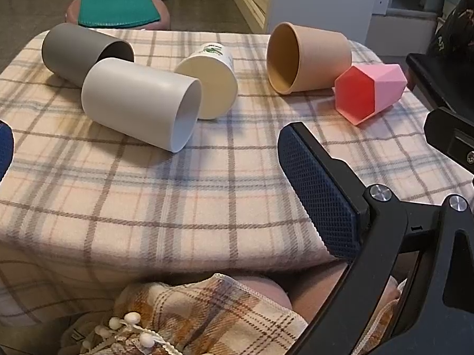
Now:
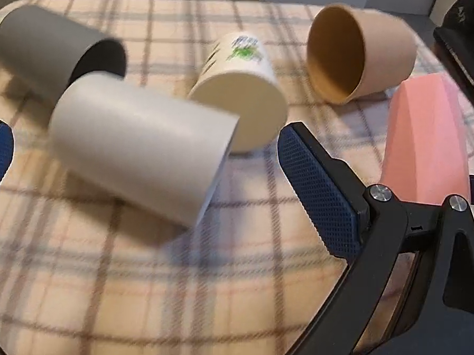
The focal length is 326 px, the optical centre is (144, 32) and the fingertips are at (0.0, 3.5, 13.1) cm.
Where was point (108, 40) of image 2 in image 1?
[121, 41]
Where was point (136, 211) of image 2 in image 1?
[134, 146]
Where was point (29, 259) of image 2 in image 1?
[59, 173]
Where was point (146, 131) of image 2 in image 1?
[141, 82]
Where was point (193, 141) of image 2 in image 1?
[168, 89]
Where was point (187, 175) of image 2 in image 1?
[164, 110]
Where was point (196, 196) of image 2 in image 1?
[169, 122]
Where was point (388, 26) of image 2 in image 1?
[326, 35]
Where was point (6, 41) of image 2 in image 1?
[50, 46]
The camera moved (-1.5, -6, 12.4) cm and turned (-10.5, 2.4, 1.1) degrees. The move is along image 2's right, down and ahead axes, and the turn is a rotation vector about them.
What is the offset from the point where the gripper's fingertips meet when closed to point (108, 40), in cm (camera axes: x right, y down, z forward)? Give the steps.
In image 1: (121, 41)
Lens distortion: small
Corrected for the turn = (121, 41) rotated by (10.5, -2.4, -1.1) degrees = (106, -19)
Shift in y = -19 - 40 = -59 px
Pixels from centre = -19 - 32 = -51 px
Depth = (focal length * move down - pixels from centre * move ahead) / shift = (326 * (-6) - (-51) * 12.4) / (-59) = (-1956 - (-632.4)) / (-59) = -1323.6 / (-59) = 22.4 cm
Right of the camera = (x - centre x) * depth / focal length = (108 - 144) * 22.4 / 326 = -2.5 cm
Down from the camera = (y - centre y) * depth / focal length = (40 - 32) * 22.4 / 326 = 0.5 cm
Offset = (right, down, depth) - fingertips = (-2.5, 0.5, 22.4) - (0.0, 3.5, 13.1) = (-2.5, -3.0, 9.3) cm
Between the fingers? no
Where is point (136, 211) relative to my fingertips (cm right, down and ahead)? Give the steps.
In image 1: (134, 146)
Lens distortion: too large to triangulate
Estimated depth: about 18.5 cm
Right of the camera: about -0.5 cm
Down from the camera: about 11.4 cm
Offset = (right, down, depth) - fingertips = (-0.5, 11.4, 18.5) - (0.0, 3.5, 13.1) = (-0.5, 7.9, 5.4) cm
Between the fingers? no
